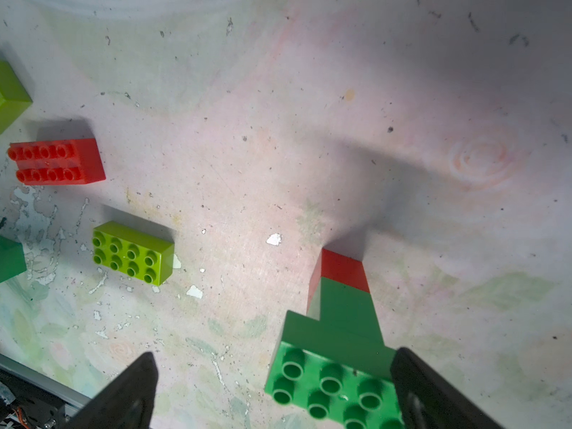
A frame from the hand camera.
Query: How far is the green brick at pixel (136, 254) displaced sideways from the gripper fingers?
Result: From here, 11.3 cm to the left.
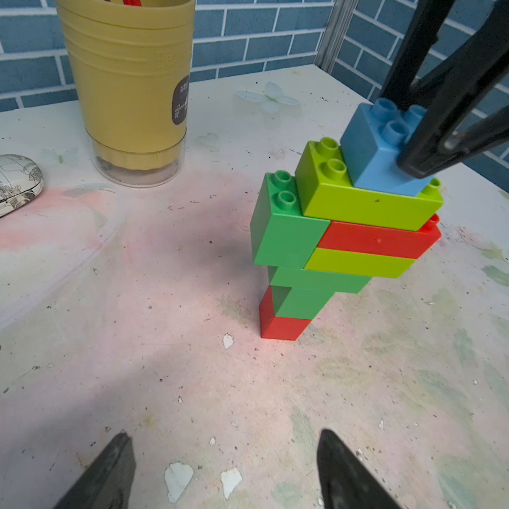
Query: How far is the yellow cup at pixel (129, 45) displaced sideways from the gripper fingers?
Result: From here, 7.3 cm to the left.
